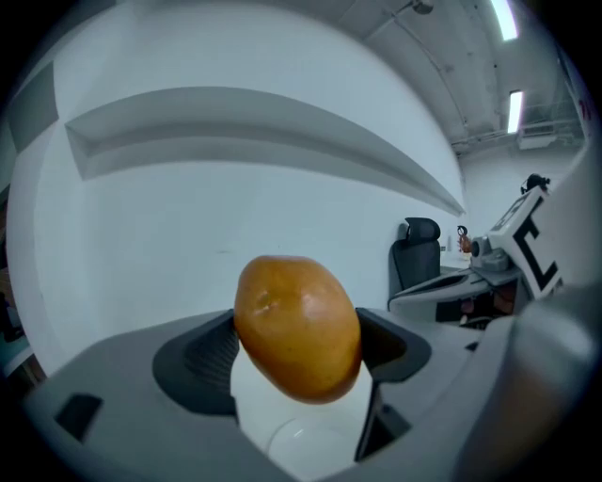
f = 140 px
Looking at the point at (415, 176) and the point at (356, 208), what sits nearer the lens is the point at (356, 208).
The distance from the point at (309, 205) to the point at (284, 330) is 49.5 cm.
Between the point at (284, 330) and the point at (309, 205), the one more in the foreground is the point at (284, 330).
